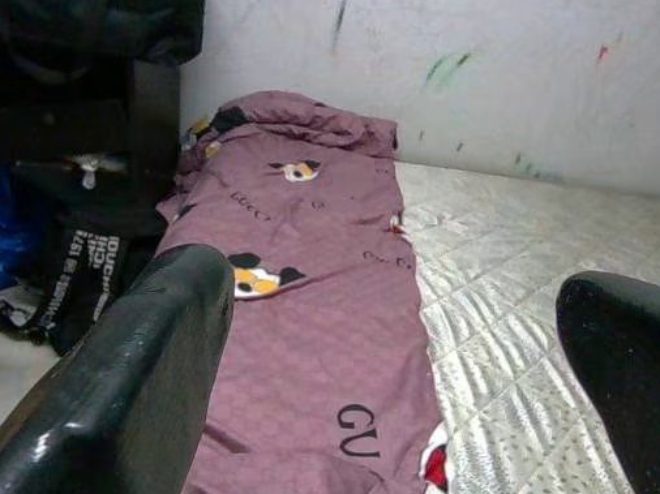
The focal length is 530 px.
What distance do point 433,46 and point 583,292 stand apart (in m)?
1.425

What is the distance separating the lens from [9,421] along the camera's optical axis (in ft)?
0.208

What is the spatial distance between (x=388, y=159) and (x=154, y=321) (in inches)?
52.47

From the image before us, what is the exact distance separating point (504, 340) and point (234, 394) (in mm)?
415

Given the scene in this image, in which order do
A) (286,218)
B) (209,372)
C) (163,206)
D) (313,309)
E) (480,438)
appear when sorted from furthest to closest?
(163,206), (286,218), (313,309), (480,438), (209,372)

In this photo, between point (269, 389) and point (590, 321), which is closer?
point (590, 321)

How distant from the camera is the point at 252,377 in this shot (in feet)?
2.045

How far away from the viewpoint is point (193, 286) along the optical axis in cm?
8.3

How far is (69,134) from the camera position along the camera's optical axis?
1.098 metres

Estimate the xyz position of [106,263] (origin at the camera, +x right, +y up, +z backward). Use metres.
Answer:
(-0.465, -0.036, -1.137)

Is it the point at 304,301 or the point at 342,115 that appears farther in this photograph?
the point at 342,115

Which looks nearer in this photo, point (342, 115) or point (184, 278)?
point (184, 278)

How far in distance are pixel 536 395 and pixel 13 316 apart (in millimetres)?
1132

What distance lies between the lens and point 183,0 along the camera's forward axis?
3.339ft

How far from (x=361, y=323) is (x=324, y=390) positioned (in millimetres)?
146

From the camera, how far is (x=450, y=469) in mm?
534

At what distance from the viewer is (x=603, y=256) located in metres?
1.119

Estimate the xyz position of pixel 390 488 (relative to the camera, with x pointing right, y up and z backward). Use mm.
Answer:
(57, -229, -496)

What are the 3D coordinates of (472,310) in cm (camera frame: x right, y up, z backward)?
(23.1, -10.4, -84.3)

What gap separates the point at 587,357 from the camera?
0.090 meters

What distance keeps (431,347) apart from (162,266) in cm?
68.9

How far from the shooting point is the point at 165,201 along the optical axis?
1.313 metres

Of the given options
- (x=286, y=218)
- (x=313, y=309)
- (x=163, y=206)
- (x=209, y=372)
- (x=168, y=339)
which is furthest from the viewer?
(x=163, y=206)
